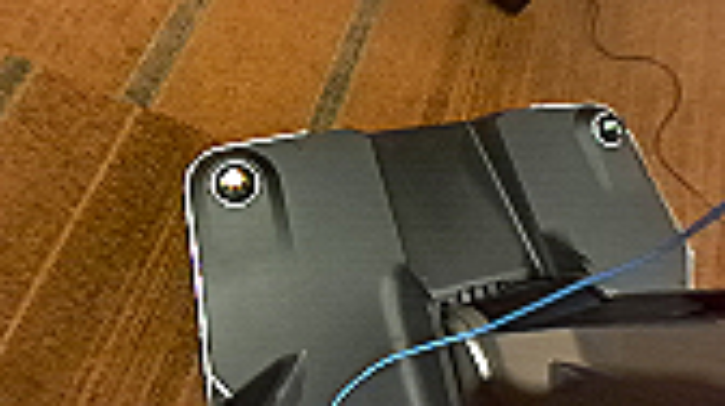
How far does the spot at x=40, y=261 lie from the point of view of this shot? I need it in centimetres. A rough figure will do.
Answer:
63 centimetres, roughly.
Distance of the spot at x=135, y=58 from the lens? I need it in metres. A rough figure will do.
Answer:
Depth: 0.72 metres.
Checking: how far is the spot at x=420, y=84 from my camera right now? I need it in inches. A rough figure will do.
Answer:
Roughly 35 inches from the viewpoint.
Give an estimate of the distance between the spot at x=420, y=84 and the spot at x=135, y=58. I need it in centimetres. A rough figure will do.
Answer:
It comes to 57 centimetres.
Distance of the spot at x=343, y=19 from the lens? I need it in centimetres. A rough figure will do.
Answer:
Looks like 78 centimetres.
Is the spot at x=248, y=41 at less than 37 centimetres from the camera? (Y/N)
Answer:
N
